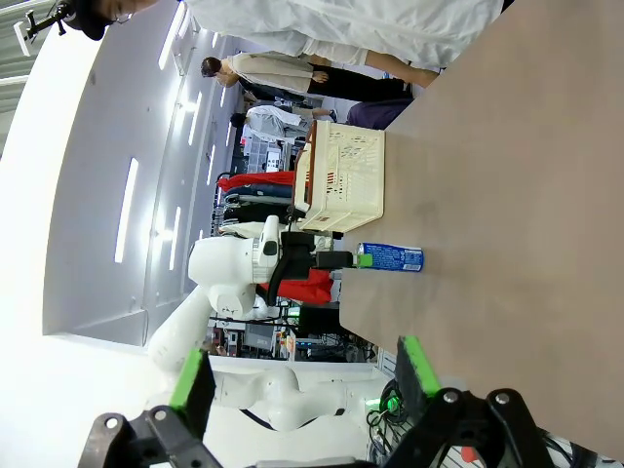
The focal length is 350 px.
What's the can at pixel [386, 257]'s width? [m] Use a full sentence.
The estimated width of the can at pixel [386, 257] is 0.050 meters.
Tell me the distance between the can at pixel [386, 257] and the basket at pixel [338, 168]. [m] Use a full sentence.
The vector from the can at pixel [386, 257] to the basket at pixel [338, 168] has a length of 0.338 meters.
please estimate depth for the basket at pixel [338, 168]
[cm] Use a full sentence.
The camera is separated from the basket at pixel [338, 168] by 90.9 centimeters.
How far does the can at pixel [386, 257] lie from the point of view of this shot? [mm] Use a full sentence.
Relative to the camera, the can at pixel [386, 257] sits at a depth of 667 millimeters.
